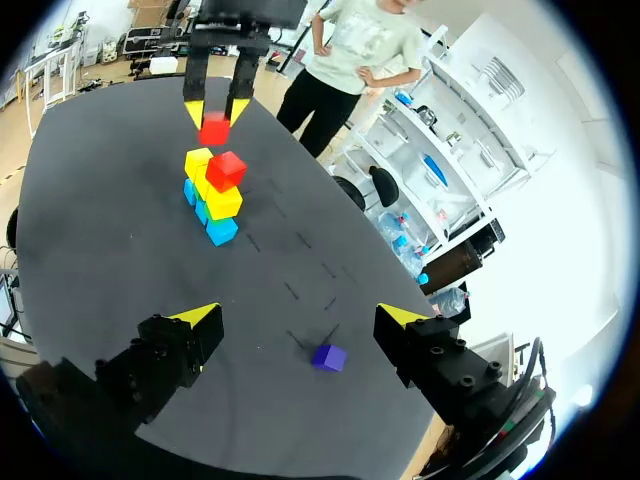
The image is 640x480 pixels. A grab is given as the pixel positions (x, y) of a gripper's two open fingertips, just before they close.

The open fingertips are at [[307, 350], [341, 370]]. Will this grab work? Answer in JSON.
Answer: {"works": true}

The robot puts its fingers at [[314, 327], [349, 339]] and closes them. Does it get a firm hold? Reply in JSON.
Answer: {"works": false, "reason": "misses"}

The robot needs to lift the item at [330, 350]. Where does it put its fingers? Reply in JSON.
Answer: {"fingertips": [[303, 349], [345, 366]]}

